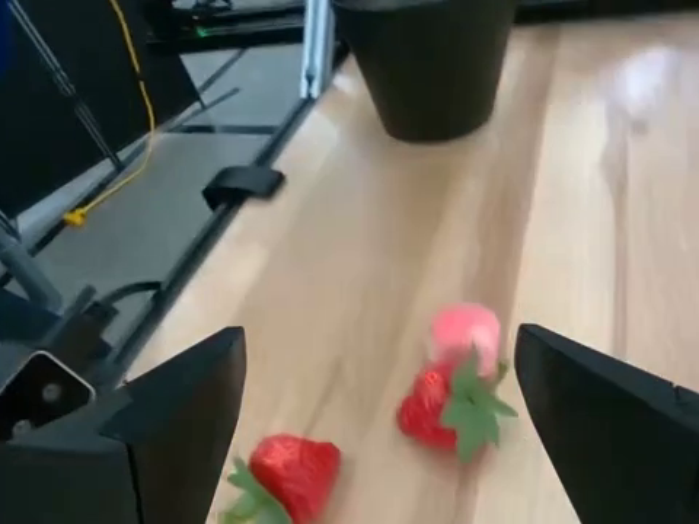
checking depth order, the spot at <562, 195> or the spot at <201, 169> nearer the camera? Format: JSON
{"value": "spot at <562, 195>"}

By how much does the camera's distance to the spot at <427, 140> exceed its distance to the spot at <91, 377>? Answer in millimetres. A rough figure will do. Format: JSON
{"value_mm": 91}

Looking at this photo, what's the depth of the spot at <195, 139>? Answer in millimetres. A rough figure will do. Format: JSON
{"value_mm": 2171}

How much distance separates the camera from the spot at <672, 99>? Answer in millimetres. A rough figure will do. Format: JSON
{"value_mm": 300}

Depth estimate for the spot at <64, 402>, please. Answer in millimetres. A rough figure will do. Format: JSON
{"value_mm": 211}

